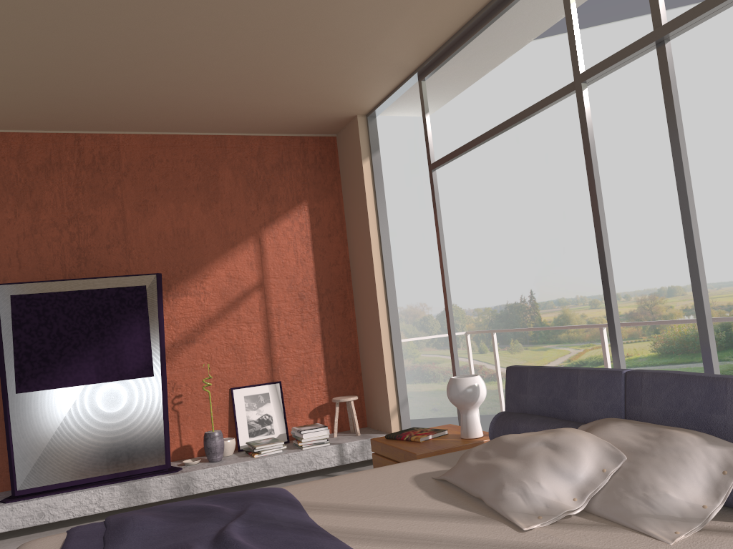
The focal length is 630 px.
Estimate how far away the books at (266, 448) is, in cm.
536.9
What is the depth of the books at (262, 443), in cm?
537.4
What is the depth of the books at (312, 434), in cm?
550.5
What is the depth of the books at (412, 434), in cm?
375.8
